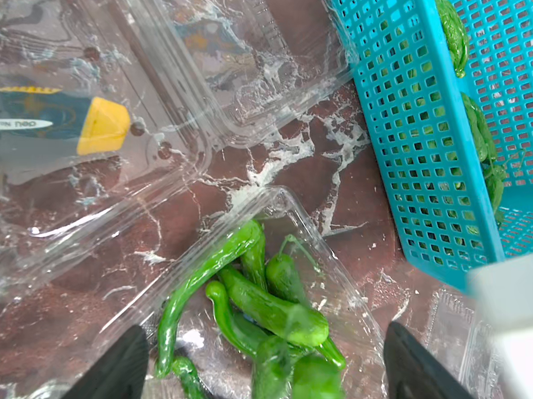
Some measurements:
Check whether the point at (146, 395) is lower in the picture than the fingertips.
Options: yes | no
yes
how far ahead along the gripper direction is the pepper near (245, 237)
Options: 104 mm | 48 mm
104 mm
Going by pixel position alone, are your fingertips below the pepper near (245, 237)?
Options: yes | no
yes
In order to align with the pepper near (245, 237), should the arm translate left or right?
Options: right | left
left
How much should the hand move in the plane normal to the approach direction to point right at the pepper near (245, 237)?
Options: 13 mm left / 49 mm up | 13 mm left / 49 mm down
13 mm left / 49 mm down
